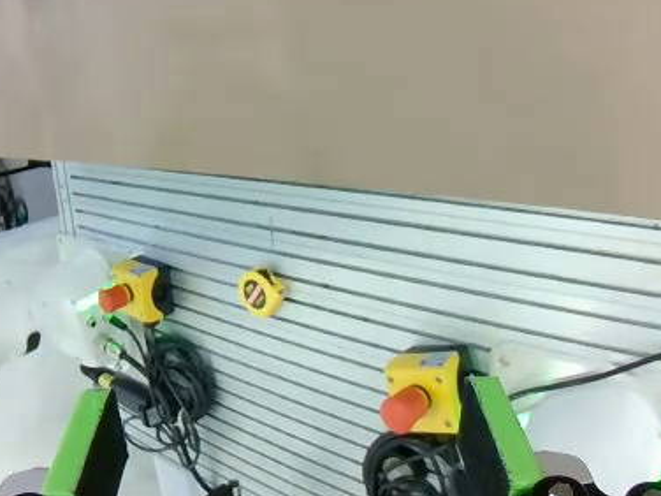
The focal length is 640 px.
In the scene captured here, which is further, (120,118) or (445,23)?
(120,118)

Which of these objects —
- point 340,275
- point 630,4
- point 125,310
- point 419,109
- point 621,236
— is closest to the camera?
point 630,4

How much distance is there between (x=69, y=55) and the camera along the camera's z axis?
0.696m

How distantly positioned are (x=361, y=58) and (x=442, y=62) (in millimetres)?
68

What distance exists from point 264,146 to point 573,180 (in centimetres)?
27.1

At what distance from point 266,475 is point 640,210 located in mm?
751

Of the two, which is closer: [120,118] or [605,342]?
[605,342]

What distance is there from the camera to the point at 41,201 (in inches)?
113.83

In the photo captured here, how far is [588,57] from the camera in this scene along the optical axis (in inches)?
14.48

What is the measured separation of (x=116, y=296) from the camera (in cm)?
88.6

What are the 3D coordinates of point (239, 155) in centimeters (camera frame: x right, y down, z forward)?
(-8.2, -8.4, 57.4)

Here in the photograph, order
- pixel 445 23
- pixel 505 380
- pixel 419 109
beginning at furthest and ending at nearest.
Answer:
1. pixel 505 380
2. pixel 419 109
3. pixel 445 23

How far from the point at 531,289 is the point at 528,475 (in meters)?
0.498

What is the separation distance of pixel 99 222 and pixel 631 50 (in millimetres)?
883

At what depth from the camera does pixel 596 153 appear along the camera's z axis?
0.385 m

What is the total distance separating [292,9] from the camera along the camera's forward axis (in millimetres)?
490

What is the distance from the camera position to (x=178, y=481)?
45.95 inches

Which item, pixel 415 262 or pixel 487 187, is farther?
pixel 415 262

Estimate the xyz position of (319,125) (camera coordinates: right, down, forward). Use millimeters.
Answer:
(-9, -99, 511)

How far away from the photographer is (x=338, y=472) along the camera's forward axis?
2.776 ft

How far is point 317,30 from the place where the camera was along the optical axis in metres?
0.482

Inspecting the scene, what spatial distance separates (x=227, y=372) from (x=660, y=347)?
60.9 centimetres

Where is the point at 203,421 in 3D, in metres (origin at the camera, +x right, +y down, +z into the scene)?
(-0.206, 0.286, 1.011)
